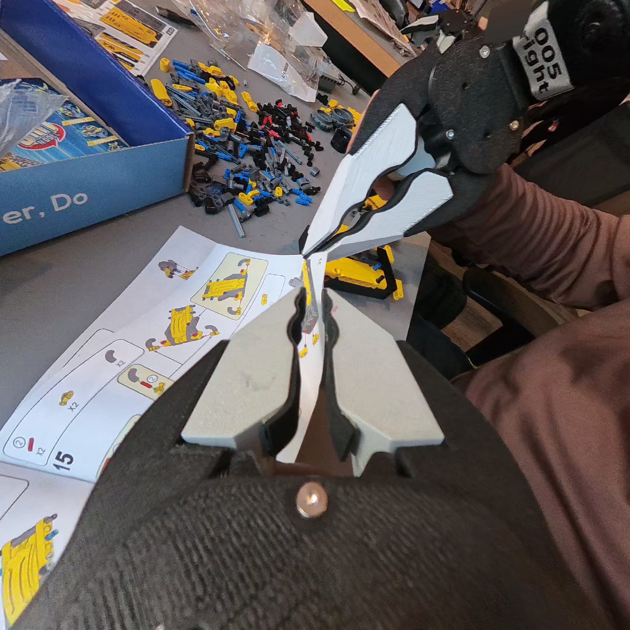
Prompt: How far does the camera sit from the blue kit box near (85, 184) in meters?
Response: Close to 0.163 m.

Prompt: How far away does the instruction booklet near (163, 327) sit from the point where this was shot in meters?
Response: It's about 0.175 m away.

Prompt: Is point (44, 454) nearer the camera than the half-built yellow model near (361, 272) is? Write 1 for yes and 0 for no.
Response: 1

Prompt: Hey, which is nearer the camera, point (232, 234) or point (618, 198)?
Response: The closer one is point (232, 234).

Prompt: Find the depth of point (202, 445). Answer in meters.
Response: I'd say 0.063 m.

